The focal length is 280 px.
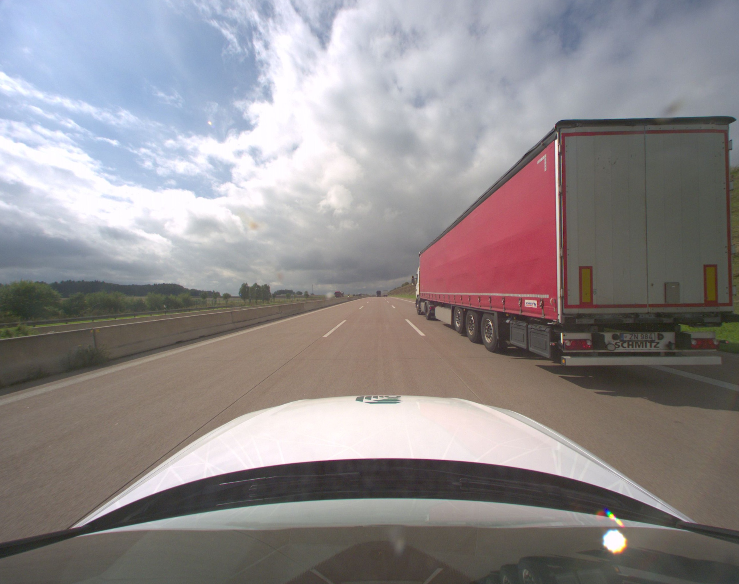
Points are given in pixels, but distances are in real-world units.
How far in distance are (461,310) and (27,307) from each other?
79.4 m

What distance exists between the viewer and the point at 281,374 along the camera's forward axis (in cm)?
520

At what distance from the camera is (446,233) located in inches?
428

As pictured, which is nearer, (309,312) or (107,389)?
(107,389)

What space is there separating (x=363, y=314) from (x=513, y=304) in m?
15.1

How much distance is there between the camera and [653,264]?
122 inches

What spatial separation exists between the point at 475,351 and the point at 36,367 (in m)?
9.29

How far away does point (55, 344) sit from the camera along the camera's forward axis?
5.75m

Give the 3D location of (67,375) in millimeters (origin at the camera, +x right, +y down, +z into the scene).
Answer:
(-5977, 1643, 5377)

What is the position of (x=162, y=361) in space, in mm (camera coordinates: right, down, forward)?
(-4990, 1662, 6520)

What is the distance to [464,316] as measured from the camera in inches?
350

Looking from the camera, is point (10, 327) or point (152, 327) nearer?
point (10, 327)

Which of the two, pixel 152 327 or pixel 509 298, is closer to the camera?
pixel 509 298

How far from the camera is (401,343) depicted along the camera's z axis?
27.3 ft

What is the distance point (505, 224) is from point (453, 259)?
3.94 m

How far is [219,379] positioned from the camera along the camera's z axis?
197 inches

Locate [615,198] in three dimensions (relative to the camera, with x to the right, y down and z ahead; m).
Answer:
(2.78, -1.05, 3.18)

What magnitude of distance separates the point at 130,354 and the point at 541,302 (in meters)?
9.69

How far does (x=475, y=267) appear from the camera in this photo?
770 centimetres

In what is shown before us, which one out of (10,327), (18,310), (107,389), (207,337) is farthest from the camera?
(18,310)

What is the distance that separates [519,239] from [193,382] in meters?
6.53

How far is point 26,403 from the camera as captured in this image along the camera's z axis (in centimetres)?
407

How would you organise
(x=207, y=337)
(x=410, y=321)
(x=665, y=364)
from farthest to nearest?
(x=410, y=321) → (x=207, y=337) → (x=665, y=364)
